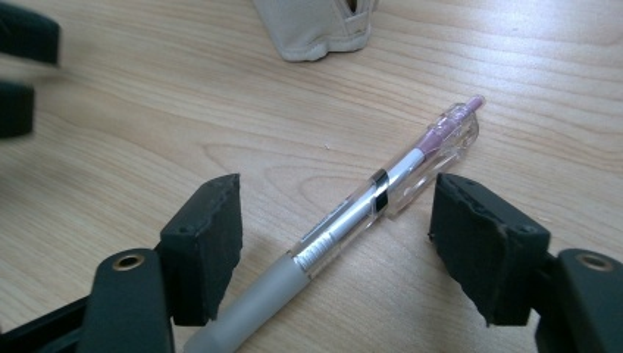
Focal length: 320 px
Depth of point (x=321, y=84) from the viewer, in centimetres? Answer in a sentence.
From the lens, point (x=321, y=84) is about 14.8 cm away.
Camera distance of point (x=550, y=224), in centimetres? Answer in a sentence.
Point (x=550, y=224) lies at roughly 10.4 cm from the camera.
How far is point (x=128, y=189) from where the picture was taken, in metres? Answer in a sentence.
Along the camera's viewing axis, point (x=128, y=189) is 0.129 m out.
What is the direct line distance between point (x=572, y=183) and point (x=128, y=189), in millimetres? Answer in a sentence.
The distance separating point (x=572, y=183) and point (x=128, y=189) is roughly 166 mm.
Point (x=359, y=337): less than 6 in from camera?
Yes
